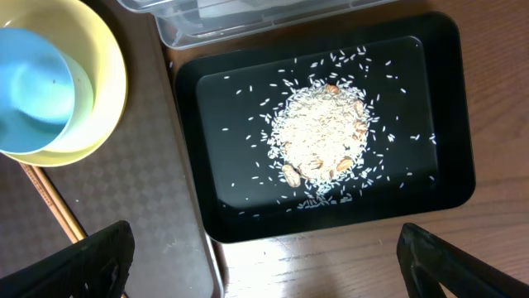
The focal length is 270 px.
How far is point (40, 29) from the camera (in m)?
0.294
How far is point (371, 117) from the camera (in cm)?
29.1
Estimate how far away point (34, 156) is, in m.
0.302
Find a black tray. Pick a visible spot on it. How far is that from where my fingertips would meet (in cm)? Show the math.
Where the fingertips would meet: at (261, 246), depth ~ 9.5 cm
Black tray: at (416, 41), depth ~ 28.0 cm
Forward = object depth - fingertip depth = 28.0 - 9.5 = 18.5 cm
Right of the fingertips ~ 16.3 cm
Down from the fingertips ~ -14.6 cm
Straight-line distance = sqrt(forward**2 + right**2 + down**2) = sqrt(18.5**2 + 16.3**2 + (-14.6)**2) = 28.7 cm
